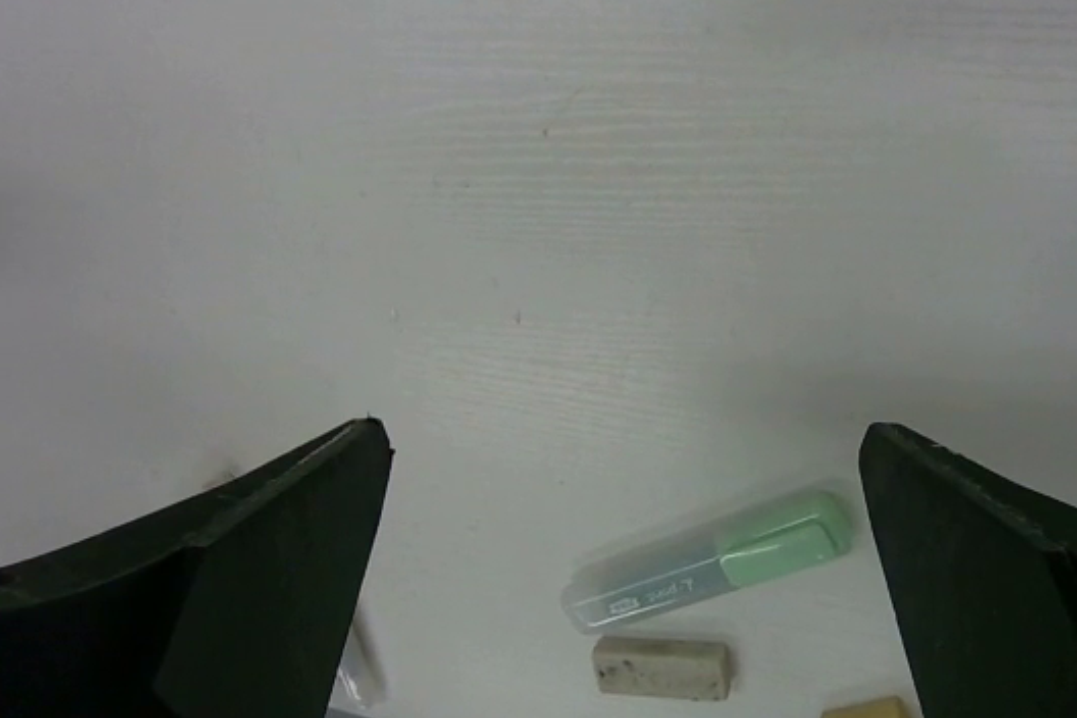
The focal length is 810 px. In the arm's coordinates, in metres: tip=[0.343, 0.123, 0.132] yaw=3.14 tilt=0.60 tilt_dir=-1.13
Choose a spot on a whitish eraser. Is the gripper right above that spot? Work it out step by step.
Whitish eraser: at (651, 668)
Where the gripper would land: (736, 270)
Gap right in the picture ≈ -0.028 m
Gap up in the picture ≈ -0.163 m
Picture right, in the arm's axes = (cos(yaw), sin(yaw)) = (cos(3.14), sin(3.14)) = (-1.000, 0.002)
Picture up, in the arm's axes = (-sin(yaw), cos(yaw)) = (-0.002, -1.000)
Move = gap right · picture right + gap up · picture up = -0.028 · (-1.000, 0.002) + (-0.163) · (-0.002, -1.000) = (0.028, 0.163) m
New position = tip + move = (0.343, 0.123) + (0.028, 0.163) = (0.371, 0.286) m
Distance to move = √(0.028² + 0.163²) = 0.165 m
Lined up (within 0.02 m)? 0.165 ≥ 0.02, so no
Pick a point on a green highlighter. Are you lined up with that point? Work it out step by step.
Green highlighter: at (774, 539)
Where the gripper would land: (736, 270)
Gap right in the picture ≈ 0.017 m
Gap up in the picture ≈ -0.094 m
Picture right, in the arm's axes = (cos(yaw), sin(yaw)) = (cos(3.14), sin(3.14)) = (-1.000, 0.002)
Picture up, in the arm's axes = (-sin(yaw), cos(yaw)) = (-0.002, -1.000)
Move = gap right · picture right + gap up · picture up = 0.017 · (-1.000, 0.002) + (-0.094) · (-0.002, -1.000) = (-0.017, 0.094) m
New position = tip + move = (0.343, 0.123) + (-0.017, 0.094) = (0.326, 0.217) m
Distance to move = √((-0.017)² + 0.094²) = 0.096 m
Lined up (within 0.02 m)? 0.096 ≥ 0.02, so no
